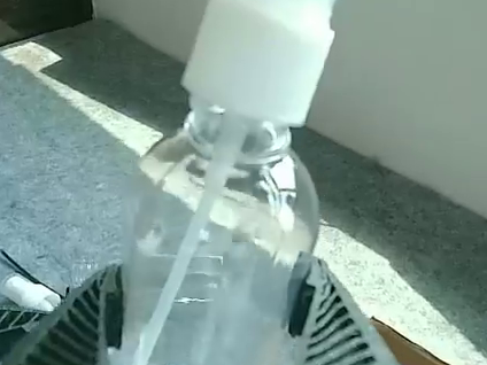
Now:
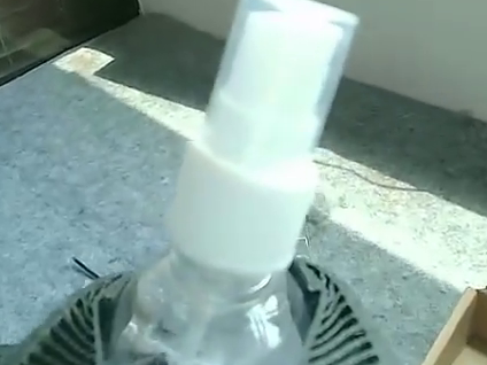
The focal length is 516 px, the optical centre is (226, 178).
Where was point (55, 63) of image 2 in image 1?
[1, 53]
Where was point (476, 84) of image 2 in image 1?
[387, 137]
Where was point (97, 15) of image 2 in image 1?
[48, 11]
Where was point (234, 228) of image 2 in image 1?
moved
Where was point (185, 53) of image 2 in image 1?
[133, 64]
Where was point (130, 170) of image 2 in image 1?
[66, 171]
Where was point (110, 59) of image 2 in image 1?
[58, 58]
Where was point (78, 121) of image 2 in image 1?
[18, 114]
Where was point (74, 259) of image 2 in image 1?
[1, 251]
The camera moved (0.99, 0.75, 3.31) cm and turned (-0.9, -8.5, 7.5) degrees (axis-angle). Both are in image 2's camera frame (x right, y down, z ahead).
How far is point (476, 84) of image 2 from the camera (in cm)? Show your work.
In image 1: (387, 137)
Lens distortion: small
Without the rotation = (387, 137) rotated by (0.9, 8.5, -7.5) degrees = (468, 99)
Shift in y = 99 - 84 = 15 px
Pixels from centre = 99 - 178 = -79 px
Depth = (focal length * move down - pixels from centre * move ahead) / shift = (516 * 0.75 - (-79) * 3.31) / 15 = (387 - (-261.49)) / 15 = 648.49 / 15 = 43.2 cm
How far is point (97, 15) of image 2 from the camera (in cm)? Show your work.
In image 1: (48, 11)
Lens distortion: small
Without the rotation = (48, 11) rotated by (0.9, 8.5, -7.5) degrees = (110, 28)
Shift in x = 110 - 97 = 13 px
Pixels from centre = 110 - 226 = -116 px
Depth = (focal length * move right - pixels from centre * move ahead) / shift = (516 * 0.99 - (-116) * 3.31) / 13 = (510.84 - (-383.96)) / 13 = 894.8 / 13 = 68.8 cm
